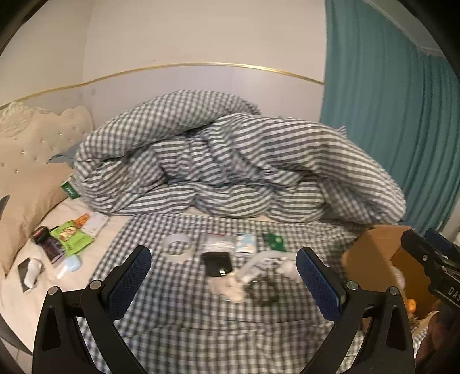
Any idea how wide the black box is? A rough figure will do. Use a full sentence.
The breadth of the black box is about 65 mm.
Of the green wrapper and the black box, which has the smaller depth? Use a full sentence.
Between the black box and the green wrapper, the nearer to the camera turns out to be the black box.
